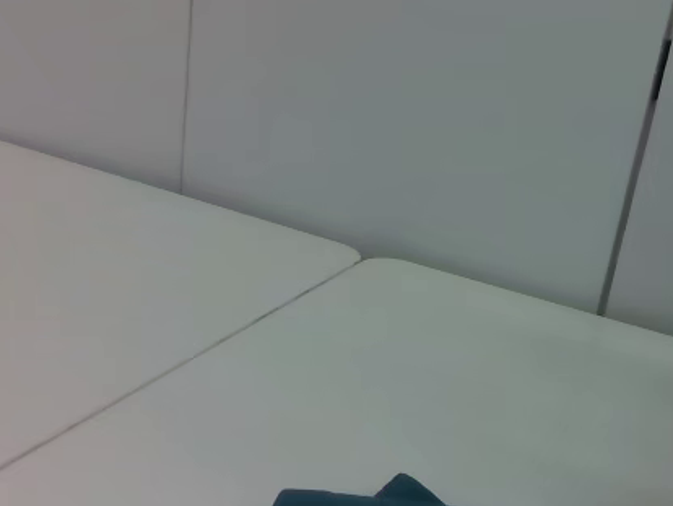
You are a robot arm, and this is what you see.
Q1. The spot at [657, 262]: less than 40 cm from camera? True or false?
A1. false

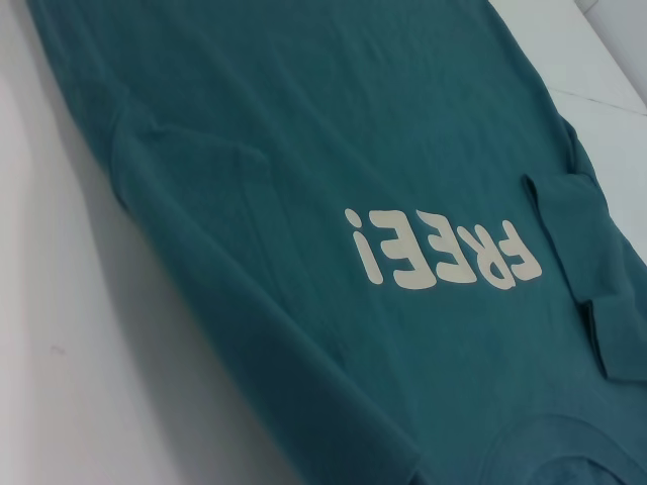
Q2. The spot at [48, 103]: less than 60 cm from camera? True or false?
A2. true

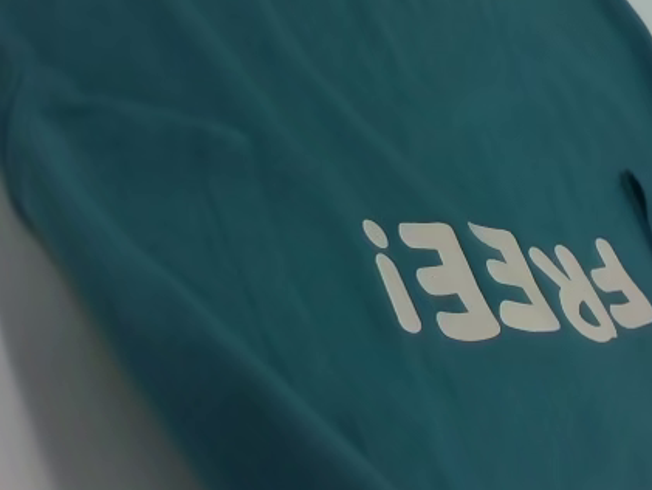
Q3. The spot at [442, 51]: less than 30 cm from camera? True or false?
A3. false

